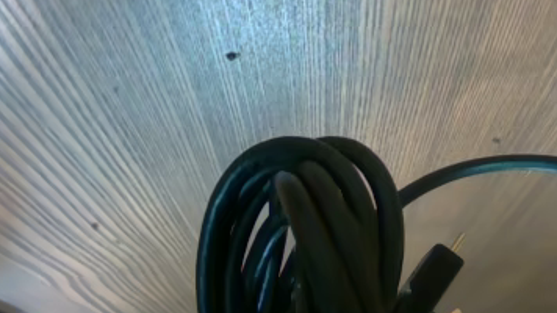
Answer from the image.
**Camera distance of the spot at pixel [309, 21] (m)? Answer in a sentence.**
The spot at pixel [309, 21] is at a depth of 0.217 m.

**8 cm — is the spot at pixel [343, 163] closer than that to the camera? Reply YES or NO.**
NO

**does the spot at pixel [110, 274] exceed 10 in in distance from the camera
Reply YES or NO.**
YES

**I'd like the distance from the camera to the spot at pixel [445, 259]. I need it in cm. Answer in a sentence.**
The z-distance from the camera to the spot at pixel [445, 259] is 10.9 cm.

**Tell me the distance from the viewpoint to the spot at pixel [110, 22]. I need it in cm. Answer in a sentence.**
The depth of the spot at pixel [110, 22] is 21.3 cm.

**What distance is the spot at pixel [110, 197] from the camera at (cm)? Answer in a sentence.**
From the viewpoint of this photo, the spot at pixel [110, 197] is 34.3 cm away.

